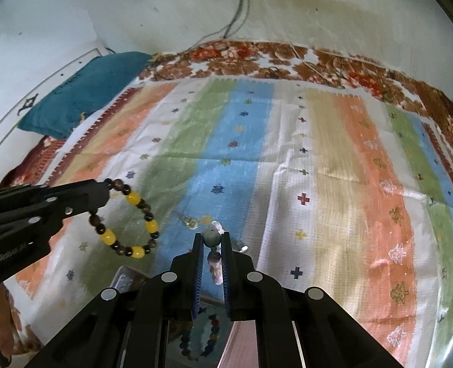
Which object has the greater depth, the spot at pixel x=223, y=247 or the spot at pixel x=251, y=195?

the spot at pixel x=251, y=195

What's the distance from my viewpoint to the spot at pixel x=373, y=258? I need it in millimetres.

216 mm

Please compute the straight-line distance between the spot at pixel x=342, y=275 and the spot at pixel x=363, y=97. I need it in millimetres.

589 mm

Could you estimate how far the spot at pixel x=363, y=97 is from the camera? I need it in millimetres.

493 mm

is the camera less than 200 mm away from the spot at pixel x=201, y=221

no

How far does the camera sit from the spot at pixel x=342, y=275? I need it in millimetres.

209 mm

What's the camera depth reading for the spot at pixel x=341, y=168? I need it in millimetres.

321 mm

